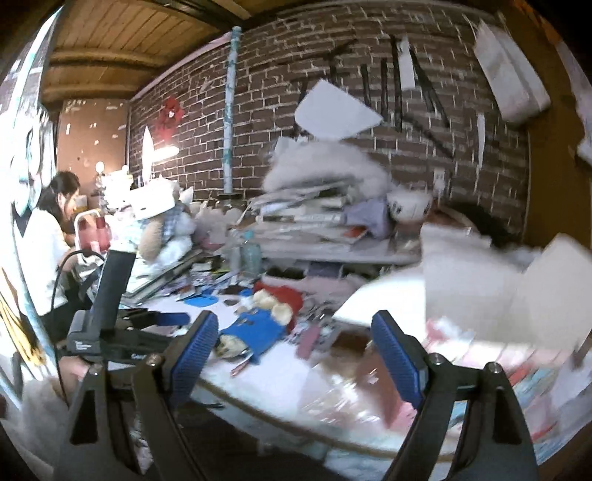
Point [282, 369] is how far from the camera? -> approx. 11 in
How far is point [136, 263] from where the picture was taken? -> approx. 16 in
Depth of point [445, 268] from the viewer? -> approx. 9 in
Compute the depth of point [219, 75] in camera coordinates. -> approx. 32 in
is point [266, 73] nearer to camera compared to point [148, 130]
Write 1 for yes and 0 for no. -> 1
